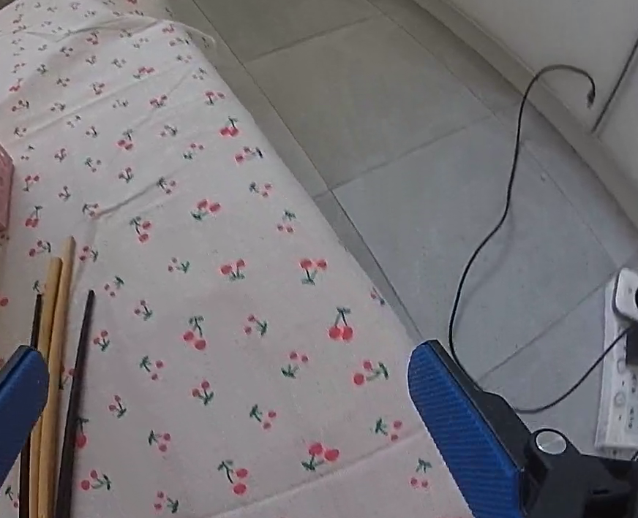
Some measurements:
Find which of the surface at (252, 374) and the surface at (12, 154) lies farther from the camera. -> The surface at (12, 154).
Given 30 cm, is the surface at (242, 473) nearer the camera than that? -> Yes.
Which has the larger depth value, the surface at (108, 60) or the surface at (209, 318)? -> The surface at (108, 60).
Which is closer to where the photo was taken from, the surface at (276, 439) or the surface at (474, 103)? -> The surface at (276, 439).
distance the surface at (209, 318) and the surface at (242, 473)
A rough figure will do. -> 8 cm.
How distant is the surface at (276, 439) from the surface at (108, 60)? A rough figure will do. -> 33 cm.
